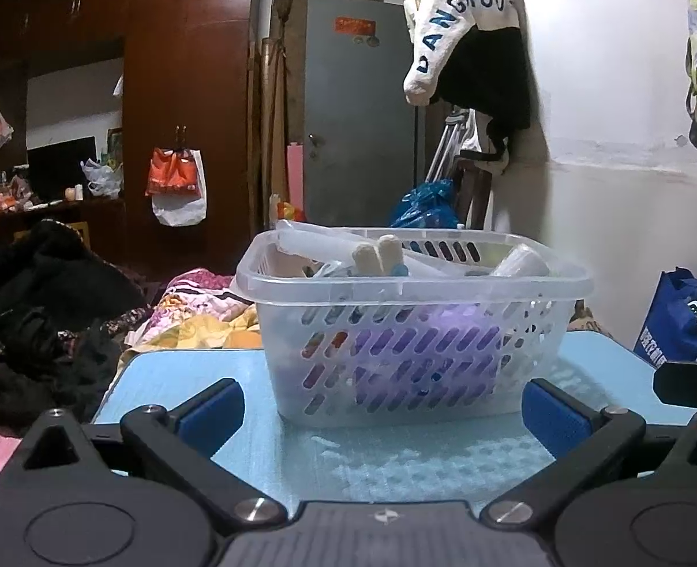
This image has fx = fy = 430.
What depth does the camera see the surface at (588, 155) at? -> approx. 105.9 centimetres
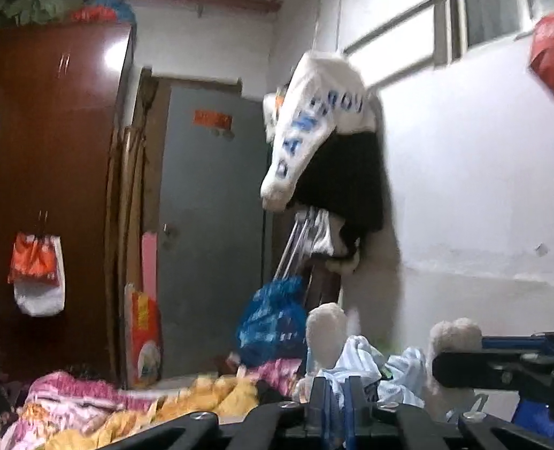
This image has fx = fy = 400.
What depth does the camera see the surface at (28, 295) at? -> approx. 194.9 centimetres
